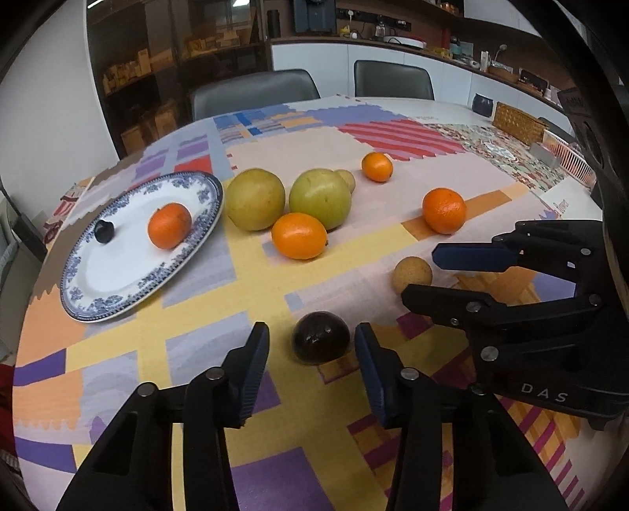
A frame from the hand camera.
Would tapping the blue-and-white plate at 108,279 from the left move it closer to the middle of the image?
yes
To blur out the part of the blue-and-white plate at 108,279 for privacy, which half of the image can stay sharp, left or right?
right
